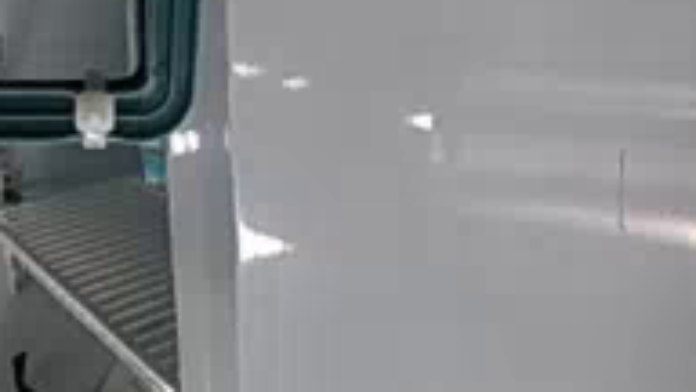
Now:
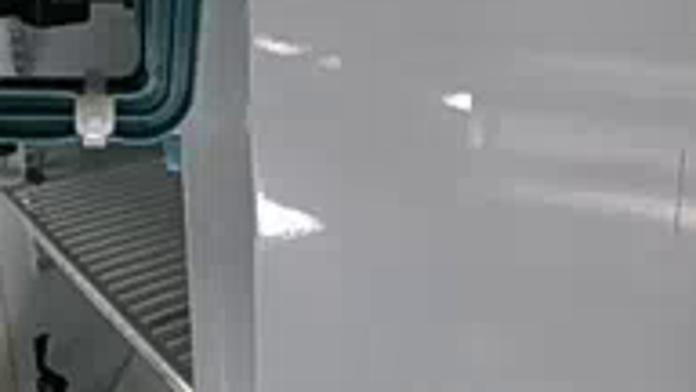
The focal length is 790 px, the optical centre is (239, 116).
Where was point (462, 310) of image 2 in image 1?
[426, 312]
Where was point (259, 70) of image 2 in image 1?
[236, 89]
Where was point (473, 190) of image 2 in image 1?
[433, 201]
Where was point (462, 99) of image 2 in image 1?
[423, 119]
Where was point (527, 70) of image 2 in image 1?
[480, 91]
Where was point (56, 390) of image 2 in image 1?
out of view
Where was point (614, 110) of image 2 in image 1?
[560, 125]
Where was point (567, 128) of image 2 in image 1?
[518, 143]
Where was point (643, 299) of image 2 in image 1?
[593, 299]
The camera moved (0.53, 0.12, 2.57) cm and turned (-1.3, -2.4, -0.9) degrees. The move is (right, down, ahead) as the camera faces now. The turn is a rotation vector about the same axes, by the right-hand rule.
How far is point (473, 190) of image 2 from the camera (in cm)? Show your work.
In image 1: (433, 201)
Lens distortion: small
With the camera's turn undone = (433, 201) rotated by (1.3, 2.4, 0.9) degrees = (467, 187)
Parallax in x = 467 - 473 = -6 px, too small to triangulate
Estimated depth: about 30.7 cm
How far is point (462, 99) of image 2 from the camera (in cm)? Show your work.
In image 1: (423, 119)
Lens distortion: small
With the camera's turn undone = (423, 119) rotated by (1.3, 2.4, 0.9) degrees = (458, 104)
Parallax in y = 104 - 99 = 5 px, too small to triangulate
Estimated depth: about 29.1 cm
